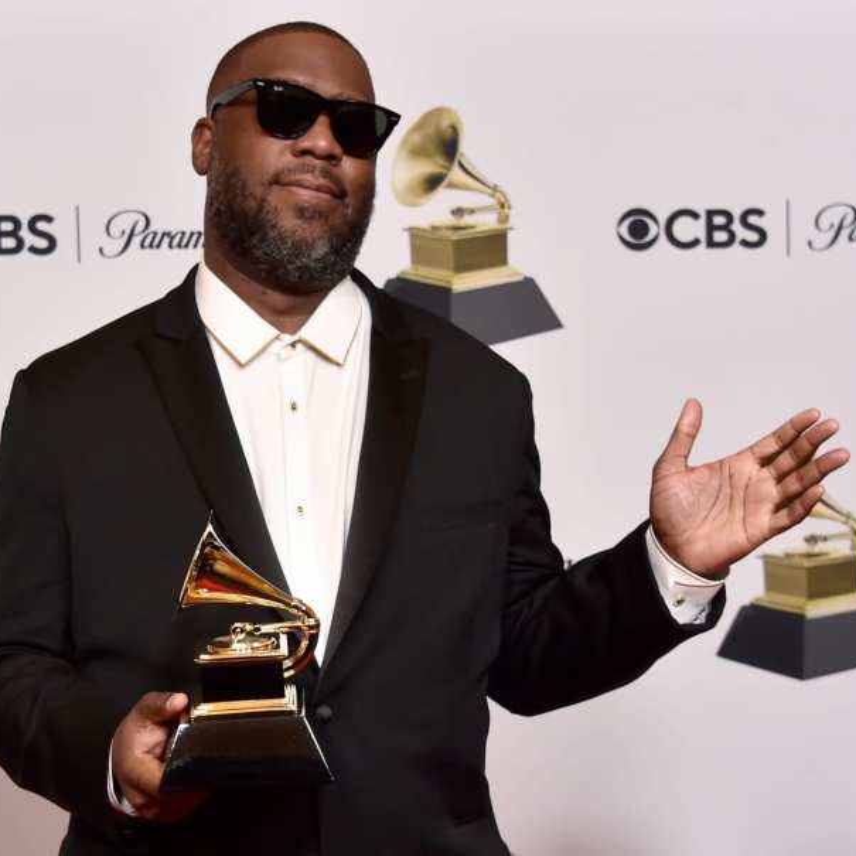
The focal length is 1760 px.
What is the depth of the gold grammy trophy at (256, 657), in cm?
178.6
